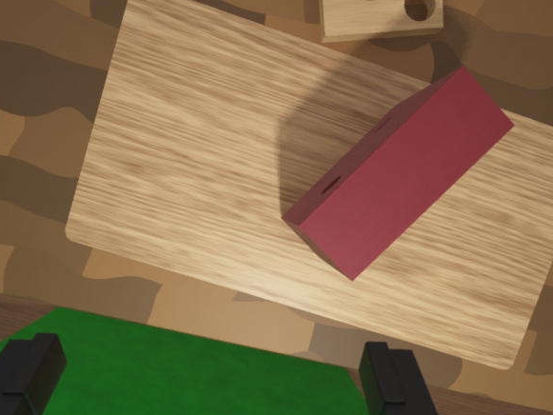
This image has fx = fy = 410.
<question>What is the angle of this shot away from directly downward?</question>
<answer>About 6 deg</answer>
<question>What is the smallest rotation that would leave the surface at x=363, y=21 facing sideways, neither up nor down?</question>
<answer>About 90 deg</answer>
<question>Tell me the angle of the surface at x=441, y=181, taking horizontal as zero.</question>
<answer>About 0 deg</answer>
